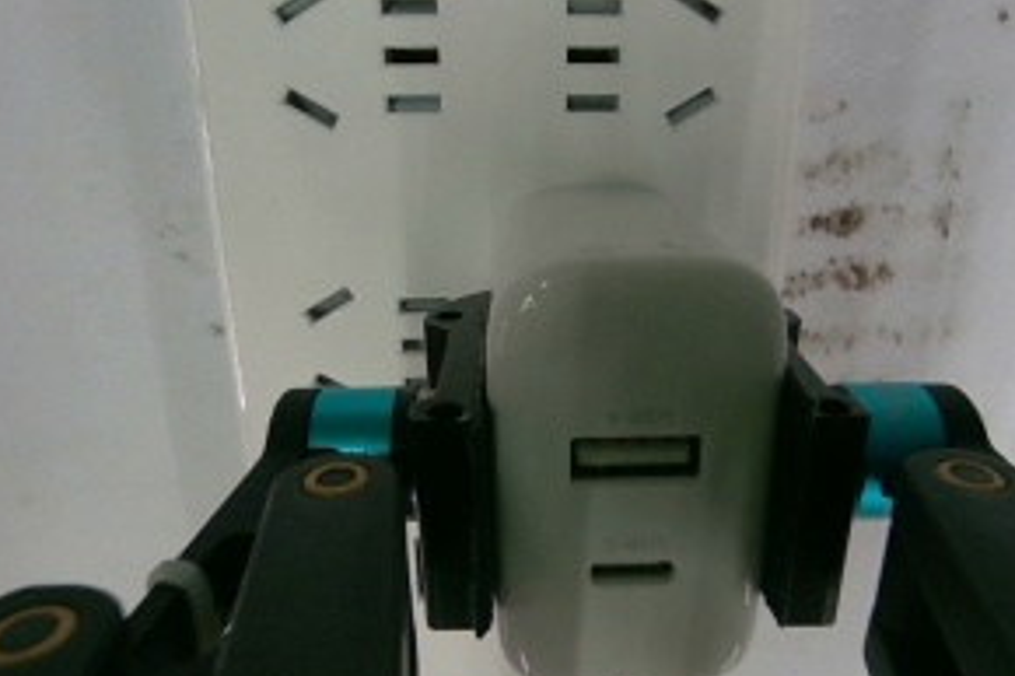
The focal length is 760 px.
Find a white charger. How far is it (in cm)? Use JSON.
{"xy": [638, 323], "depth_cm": 7.8}
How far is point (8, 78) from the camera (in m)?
0.128
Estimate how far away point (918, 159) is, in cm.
14.2
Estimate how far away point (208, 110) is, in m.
0.106
